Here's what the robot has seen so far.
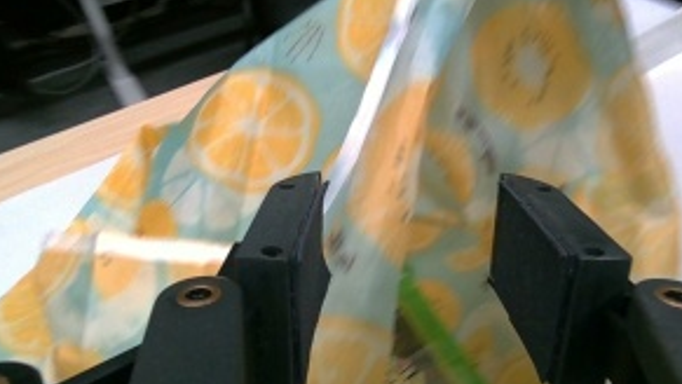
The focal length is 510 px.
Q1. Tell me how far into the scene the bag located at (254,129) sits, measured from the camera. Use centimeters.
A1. 19.2cm

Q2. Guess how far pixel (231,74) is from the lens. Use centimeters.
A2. 20.4cm

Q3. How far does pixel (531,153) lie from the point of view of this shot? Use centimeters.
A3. 20.6cm

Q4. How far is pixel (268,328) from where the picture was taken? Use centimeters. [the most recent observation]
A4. 8.0cm

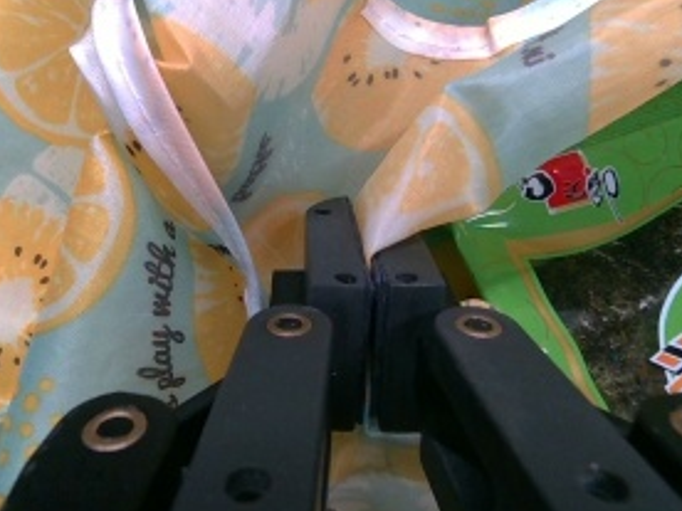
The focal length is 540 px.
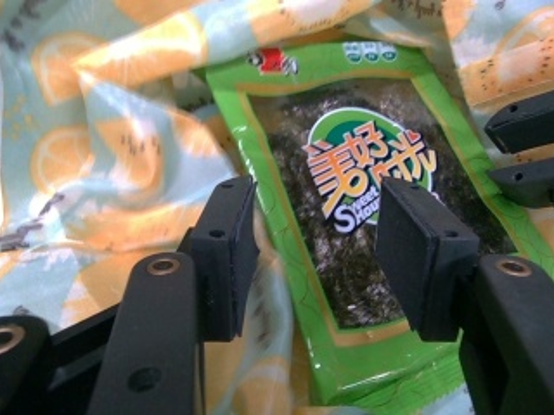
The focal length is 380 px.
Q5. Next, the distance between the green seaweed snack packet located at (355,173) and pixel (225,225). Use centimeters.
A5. 7.4cm

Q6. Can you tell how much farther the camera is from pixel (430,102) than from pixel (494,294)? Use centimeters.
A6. 9.4cm

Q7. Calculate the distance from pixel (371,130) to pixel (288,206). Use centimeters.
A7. 4.9cm

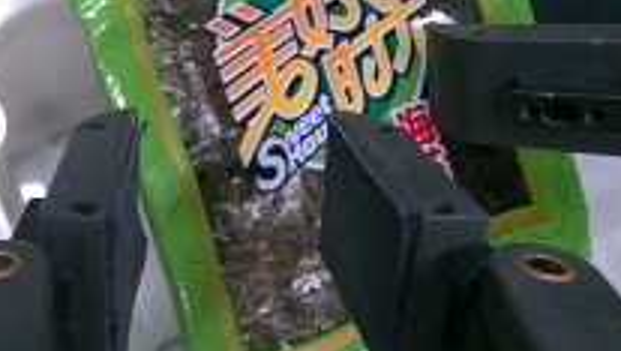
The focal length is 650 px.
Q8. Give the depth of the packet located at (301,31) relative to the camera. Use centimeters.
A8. 13.3cm

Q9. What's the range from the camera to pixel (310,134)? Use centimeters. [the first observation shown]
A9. 18.7cm

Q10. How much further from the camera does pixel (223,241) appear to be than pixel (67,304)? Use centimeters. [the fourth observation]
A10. 5.0cm

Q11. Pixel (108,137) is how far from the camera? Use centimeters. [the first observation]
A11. 46.1cm

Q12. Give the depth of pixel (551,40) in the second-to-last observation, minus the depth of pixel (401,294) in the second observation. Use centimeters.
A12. 6.1cm

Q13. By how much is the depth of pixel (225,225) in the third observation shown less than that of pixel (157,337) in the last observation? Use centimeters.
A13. 5.7cm

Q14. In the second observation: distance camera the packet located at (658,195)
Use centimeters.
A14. 11.4cm

